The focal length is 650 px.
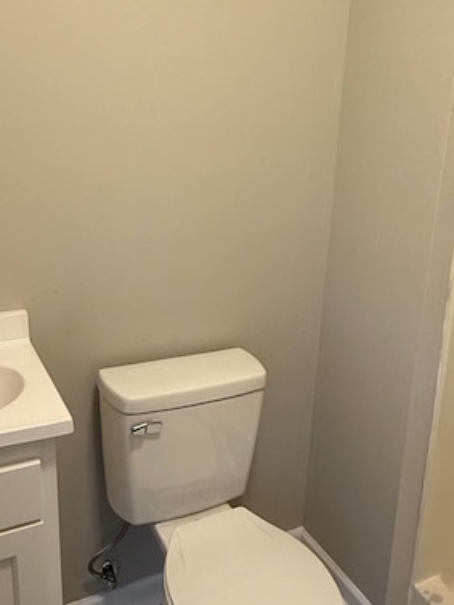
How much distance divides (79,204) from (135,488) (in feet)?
2.21

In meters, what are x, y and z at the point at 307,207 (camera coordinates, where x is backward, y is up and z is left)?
(-1.76, 0.26, -0.22)

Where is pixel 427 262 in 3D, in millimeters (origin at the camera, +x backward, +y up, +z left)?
(-1488, 96, -462)

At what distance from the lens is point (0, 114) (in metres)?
1.35

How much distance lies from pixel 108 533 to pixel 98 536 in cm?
3

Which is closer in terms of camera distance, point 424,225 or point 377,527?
point 424,225

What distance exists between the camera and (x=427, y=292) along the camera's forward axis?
1.51m

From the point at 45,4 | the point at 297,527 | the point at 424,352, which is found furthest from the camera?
the point at 297,527

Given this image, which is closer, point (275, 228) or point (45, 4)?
point (45, 4)

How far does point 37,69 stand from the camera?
135cm

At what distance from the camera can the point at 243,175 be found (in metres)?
1.64

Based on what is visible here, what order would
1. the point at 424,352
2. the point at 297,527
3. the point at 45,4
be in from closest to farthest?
the point at 45,4 → the point at 424,352 → the point at 297,527

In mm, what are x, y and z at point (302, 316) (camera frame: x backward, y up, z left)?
(-1877, -37, -218)

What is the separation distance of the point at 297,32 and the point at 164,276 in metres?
0.70

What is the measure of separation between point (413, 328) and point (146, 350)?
0.66 meters

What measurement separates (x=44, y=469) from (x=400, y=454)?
2.93 feet

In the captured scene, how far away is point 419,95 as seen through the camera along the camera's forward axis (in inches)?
56.7

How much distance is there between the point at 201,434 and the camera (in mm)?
1577

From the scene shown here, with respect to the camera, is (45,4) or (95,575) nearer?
(45,4)

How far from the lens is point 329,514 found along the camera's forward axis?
1996 mm

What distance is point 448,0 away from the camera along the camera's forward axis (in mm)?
1332

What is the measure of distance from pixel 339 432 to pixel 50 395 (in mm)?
941

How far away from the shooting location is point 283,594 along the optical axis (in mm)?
1383
